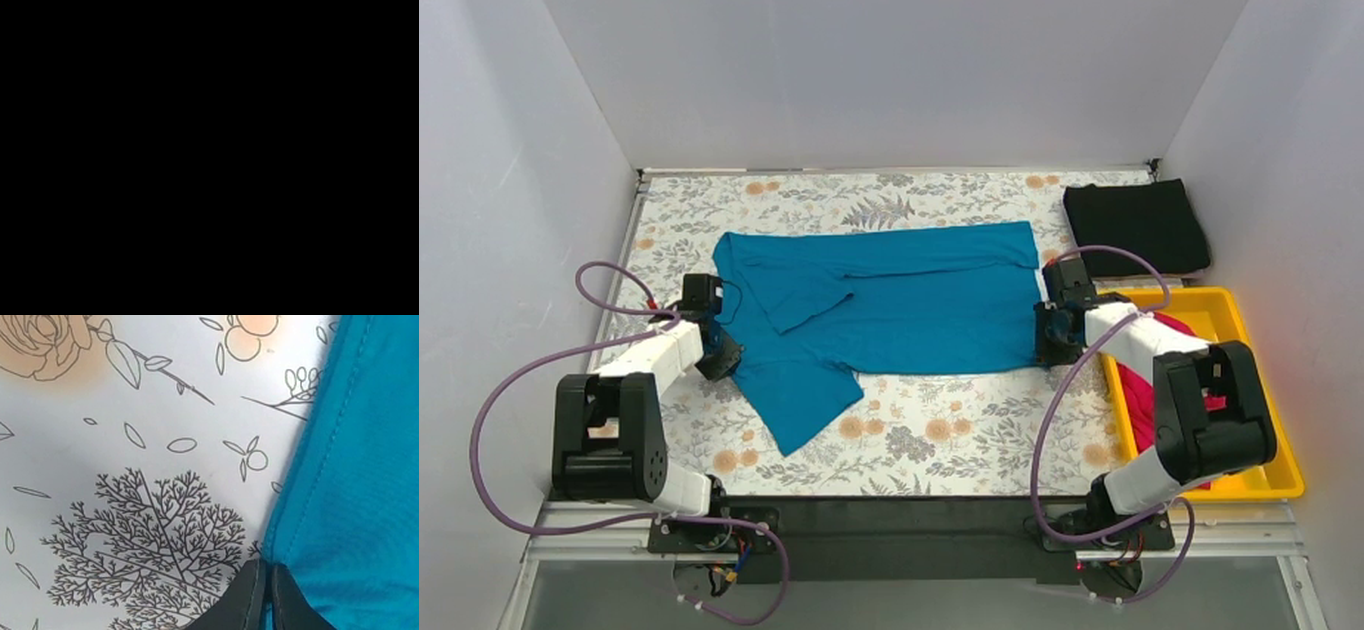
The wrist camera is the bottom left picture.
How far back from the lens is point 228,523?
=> 0.143 m
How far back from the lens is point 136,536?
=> 0.145 m
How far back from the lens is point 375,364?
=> 0.124 m
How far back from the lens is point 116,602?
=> 0.153 m
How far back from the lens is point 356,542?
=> 0.142 m
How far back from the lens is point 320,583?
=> 0.147 m
